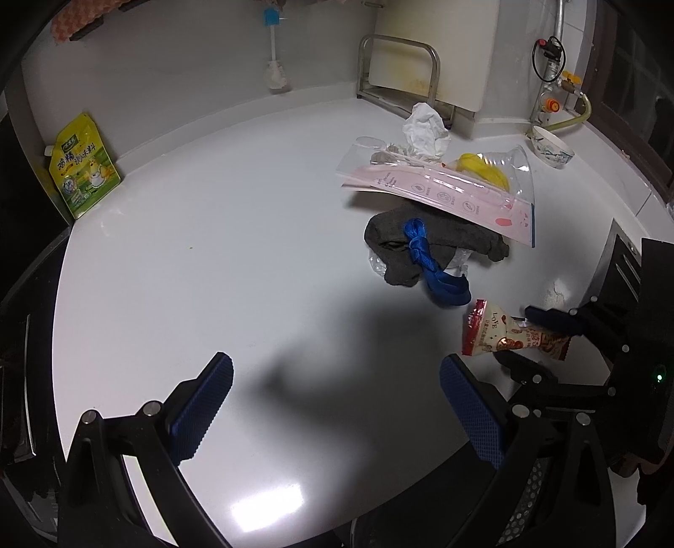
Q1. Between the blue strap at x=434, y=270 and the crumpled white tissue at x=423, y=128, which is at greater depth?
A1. the crumpled white tissue

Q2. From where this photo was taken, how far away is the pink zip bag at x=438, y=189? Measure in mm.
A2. 199 mm

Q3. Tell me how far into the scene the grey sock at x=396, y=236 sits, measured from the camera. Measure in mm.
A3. 207 mm

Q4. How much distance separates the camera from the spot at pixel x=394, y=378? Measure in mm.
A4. 174 mm

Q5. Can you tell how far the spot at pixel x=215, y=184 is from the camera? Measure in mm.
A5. 298 mm

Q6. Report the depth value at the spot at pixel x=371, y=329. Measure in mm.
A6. 195 mm

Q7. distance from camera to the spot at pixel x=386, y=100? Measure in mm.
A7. 426 mm

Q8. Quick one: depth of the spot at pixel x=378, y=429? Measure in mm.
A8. 155 mm

